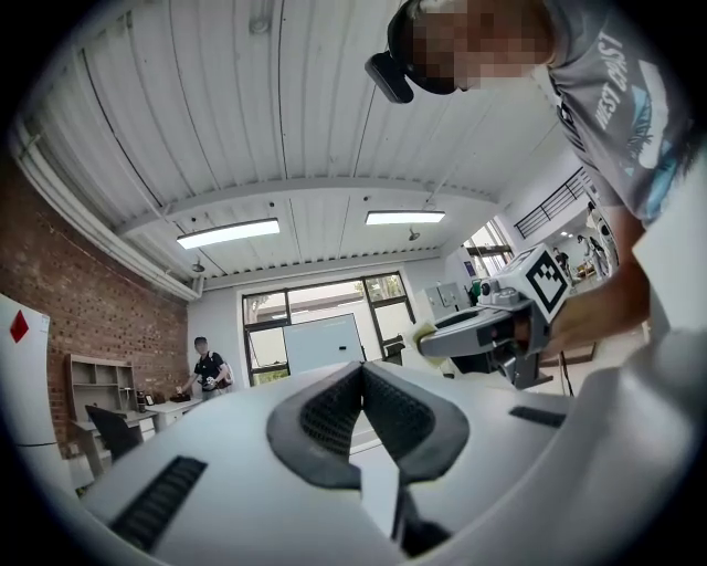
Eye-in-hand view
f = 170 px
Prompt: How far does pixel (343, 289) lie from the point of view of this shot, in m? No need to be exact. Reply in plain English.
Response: The scene depth at pixel (343, 289) is 3.7 m.

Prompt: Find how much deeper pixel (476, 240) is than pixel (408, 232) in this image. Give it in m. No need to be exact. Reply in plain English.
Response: The depth of pixel (476, 240) minus the depth of pixel (408, 232) comes out to 2.2 m.

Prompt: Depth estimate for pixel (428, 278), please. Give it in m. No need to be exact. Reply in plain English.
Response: The distance between the lens and pixel (428, 278) is 3.9 m.

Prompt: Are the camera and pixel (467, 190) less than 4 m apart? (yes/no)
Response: yes

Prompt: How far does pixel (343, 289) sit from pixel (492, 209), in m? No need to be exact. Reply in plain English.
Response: Going straight from pixel (492, 209) to pixel (343, 289) covers 3.5 m.

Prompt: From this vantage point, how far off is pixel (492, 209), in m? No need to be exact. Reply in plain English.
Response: The range from the camera to pixel (492, 209) is 2.5 m.

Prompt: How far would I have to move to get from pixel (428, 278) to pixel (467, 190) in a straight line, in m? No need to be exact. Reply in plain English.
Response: The 3D distance between pixel (428, 278) and pixel (467, 190) comes to 2.2 m.

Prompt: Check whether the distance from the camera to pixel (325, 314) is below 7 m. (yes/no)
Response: yes

